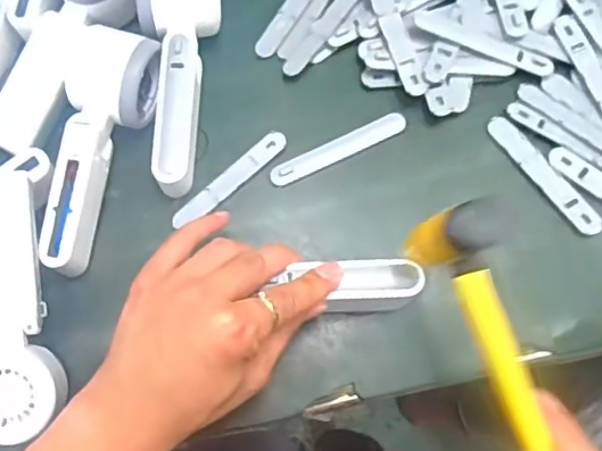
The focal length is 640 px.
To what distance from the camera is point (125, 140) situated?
43.8cm

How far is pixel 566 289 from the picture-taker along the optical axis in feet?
1.410

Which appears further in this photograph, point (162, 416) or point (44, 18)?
point (44, 18)

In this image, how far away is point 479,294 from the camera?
32.7cm

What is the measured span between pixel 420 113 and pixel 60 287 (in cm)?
26.5

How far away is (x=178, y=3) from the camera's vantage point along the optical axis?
43.5 cm

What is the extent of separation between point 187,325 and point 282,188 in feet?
0.510

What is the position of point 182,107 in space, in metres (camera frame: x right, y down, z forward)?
(-0.080, -0.076, 0.422)

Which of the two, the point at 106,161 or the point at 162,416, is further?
the point at 106,161

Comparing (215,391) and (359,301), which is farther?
(359,301)

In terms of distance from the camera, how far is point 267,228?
17.35 inches

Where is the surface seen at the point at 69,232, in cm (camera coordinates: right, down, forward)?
(-14.9, 0.4, 39.0)

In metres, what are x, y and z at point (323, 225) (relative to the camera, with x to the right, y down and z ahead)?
(0.011, 0.002, 0.451)

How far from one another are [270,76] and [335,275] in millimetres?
165

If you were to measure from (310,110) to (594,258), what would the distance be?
0.659ft

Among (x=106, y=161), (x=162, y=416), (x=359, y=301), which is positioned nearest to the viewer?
(x=162, y=416)

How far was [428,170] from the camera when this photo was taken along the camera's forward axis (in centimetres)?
45.6

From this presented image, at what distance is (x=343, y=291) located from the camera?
1.251 feet

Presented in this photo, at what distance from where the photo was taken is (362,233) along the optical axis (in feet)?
1.493

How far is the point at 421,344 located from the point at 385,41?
20.1 cm

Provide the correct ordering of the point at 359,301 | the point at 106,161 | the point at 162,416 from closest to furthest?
1. the point at 162,416
2. the point at 359,301
3. the point at 106,161

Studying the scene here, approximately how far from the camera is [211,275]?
1.091 ft

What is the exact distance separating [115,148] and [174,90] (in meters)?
0.058
